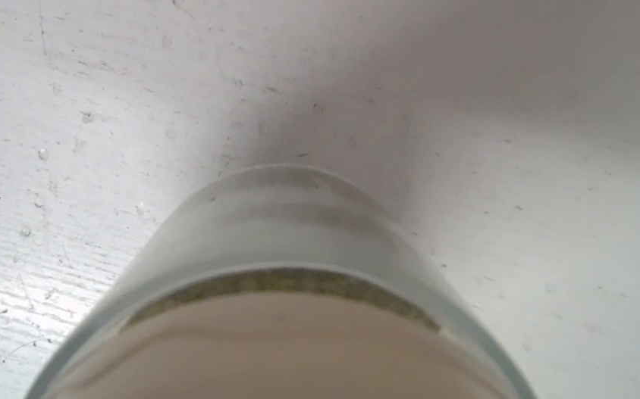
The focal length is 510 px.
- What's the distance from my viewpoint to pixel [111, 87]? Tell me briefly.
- That's 17.7 centimeters.
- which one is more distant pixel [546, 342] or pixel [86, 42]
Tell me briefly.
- Pixel [546, 342] is the farther one.
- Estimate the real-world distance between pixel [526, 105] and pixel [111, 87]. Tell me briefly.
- I'd say 14.6 centimeters.
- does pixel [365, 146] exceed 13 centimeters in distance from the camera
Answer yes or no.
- yes
